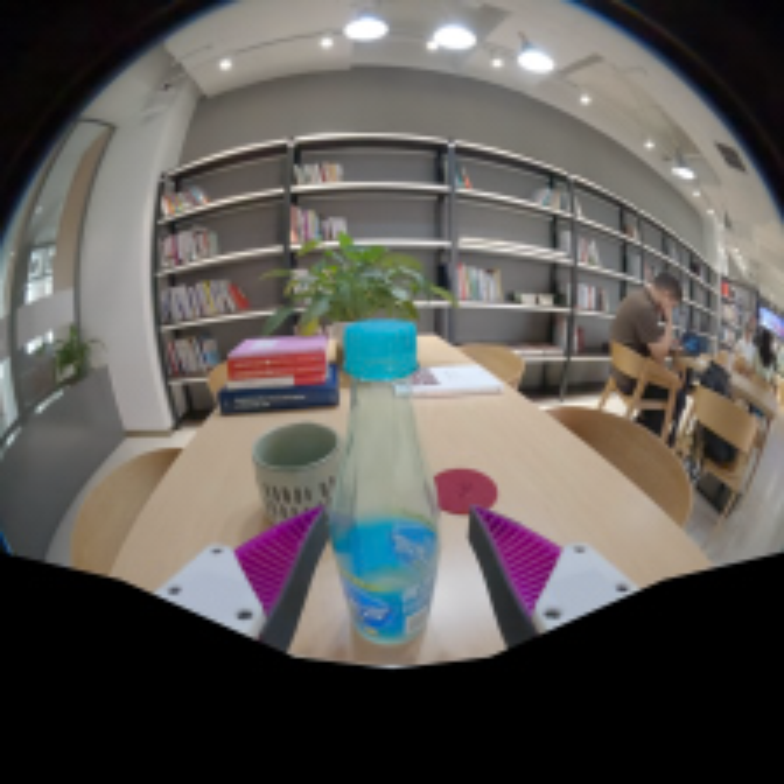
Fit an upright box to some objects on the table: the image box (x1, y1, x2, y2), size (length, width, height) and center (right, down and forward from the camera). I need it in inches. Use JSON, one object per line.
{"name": "plastic bottle", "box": [329, 318, 441, 644], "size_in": [2.1, 1.4, 9.1], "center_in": [-0.1, 3.5, 5.8]}

